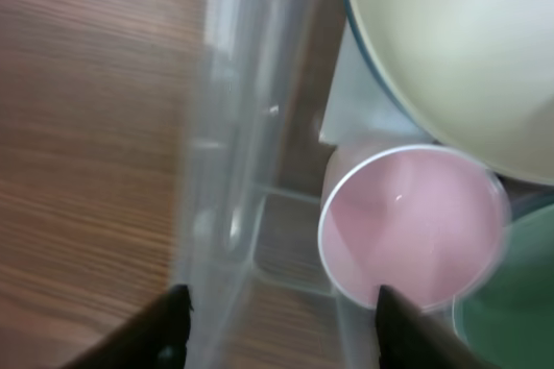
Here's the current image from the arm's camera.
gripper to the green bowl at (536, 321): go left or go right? It's right for the green bowl at (536, 321).
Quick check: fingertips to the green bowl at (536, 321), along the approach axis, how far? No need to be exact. That'd be 4 in.
